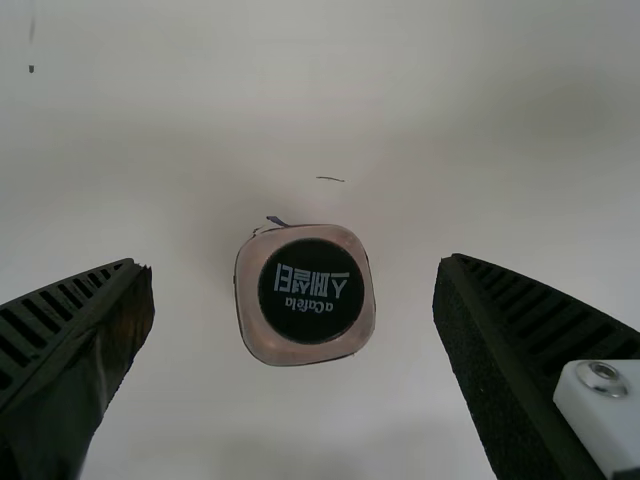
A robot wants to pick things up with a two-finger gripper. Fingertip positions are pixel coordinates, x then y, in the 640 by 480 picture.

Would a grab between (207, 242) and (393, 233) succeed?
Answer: No

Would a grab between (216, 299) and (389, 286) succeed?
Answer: Yes

